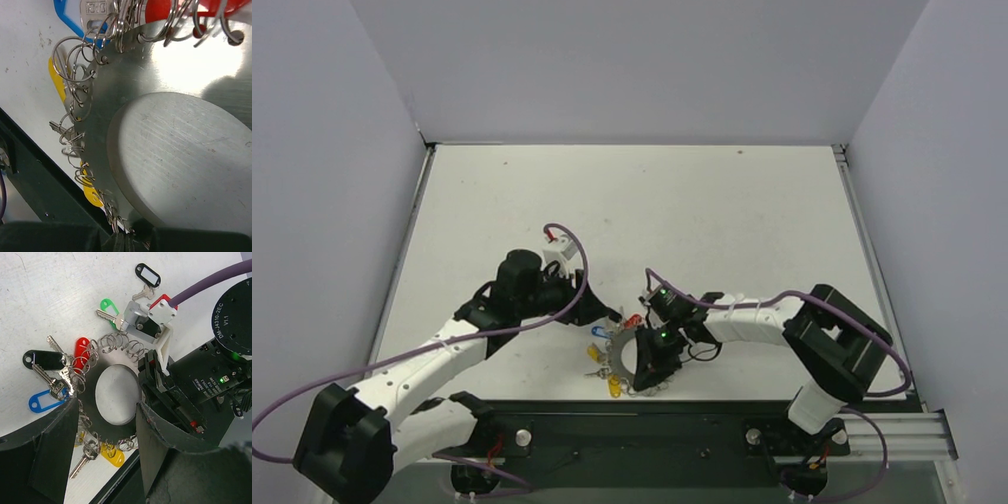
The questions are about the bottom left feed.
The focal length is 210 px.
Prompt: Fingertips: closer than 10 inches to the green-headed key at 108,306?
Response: Yes

